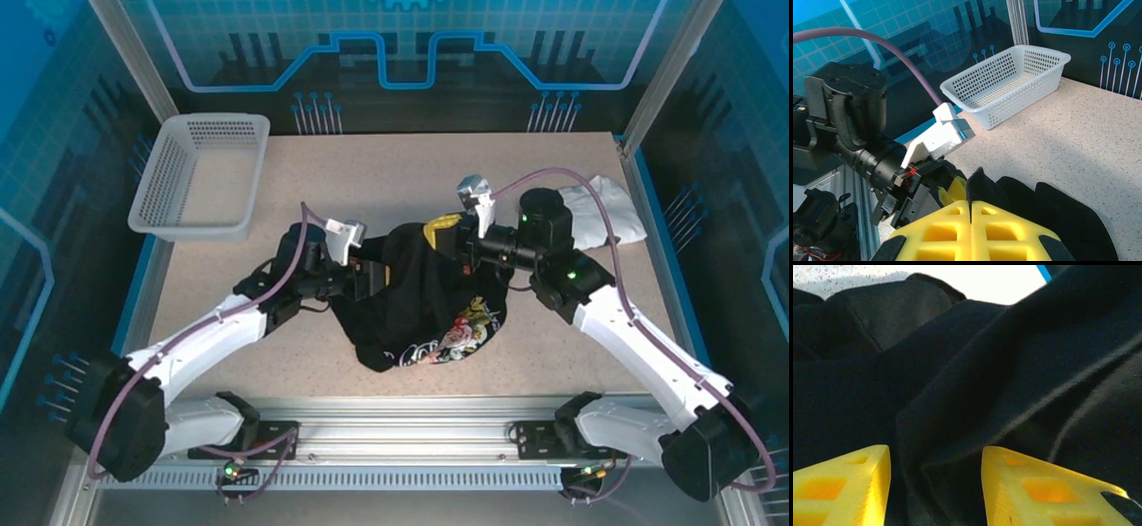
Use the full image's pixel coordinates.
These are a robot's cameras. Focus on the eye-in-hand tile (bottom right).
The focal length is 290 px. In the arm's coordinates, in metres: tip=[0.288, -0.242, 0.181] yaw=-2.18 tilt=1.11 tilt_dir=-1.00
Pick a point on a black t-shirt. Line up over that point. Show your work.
Black t-shirt: pixel (939, 393)
Where the gripper would land: (935, 460)
Gap right in the picture ≈ -0.008 m
Gap up in the picture ≈ 0.017 m
Picture right, in the arm's axes = (cos(yaw), sin(yaw)) = (cos(-2.18), sin(-2.18)) = (-0.572, -0.820)
Picture up, in the arm's axes = (-sin(yaw), cos(yaw)) = (0.820, -0.572)
Move = gap right · picture right + gap up · picture up = -0.008 · (-0.572, -0.820) + 0.017 · (0.820, -0.572) = (0.019, -0.003) m
Goal = tip + move = (0.288, -0.242) + (0.019, -0.003) = (0.307, -0.245) m
Length of the move = √(0.019² + (-0.003)²) = 0.019 m
Already lined up (within 0.02 m)? 0.019 < 0.02, so yes
